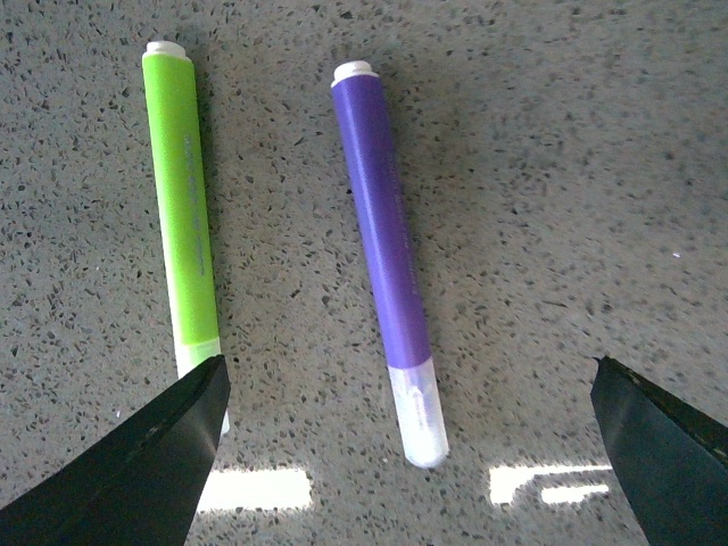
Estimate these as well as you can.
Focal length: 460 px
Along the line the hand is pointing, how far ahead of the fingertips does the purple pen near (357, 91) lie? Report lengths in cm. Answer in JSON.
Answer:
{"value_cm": 7.0}
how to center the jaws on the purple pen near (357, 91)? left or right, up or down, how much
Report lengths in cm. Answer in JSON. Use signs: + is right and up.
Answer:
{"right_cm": -1.1, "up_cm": 5.0}
